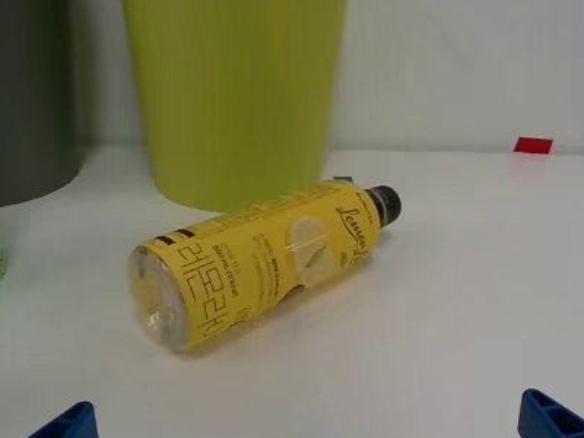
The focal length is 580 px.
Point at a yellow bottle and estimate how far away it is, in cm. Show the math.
Pixel: (259, 264)
Opposite edges: (251, 207), (283, 299)
Apparent size = √((283 - 251)² + (299 - 207)²) = 97 px
Physical size ≈ 5.8 cm
Distance = focal length × physical size / apparent size = 580 × 5.8 / 97 = 34.7 cm
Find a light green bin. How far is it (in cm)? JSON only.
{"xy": [235, 48], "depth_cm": 41.4}
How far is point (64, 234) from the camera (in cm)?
44.0
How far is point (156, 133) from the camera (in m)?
0.479
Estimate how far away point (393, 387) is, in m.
0.307
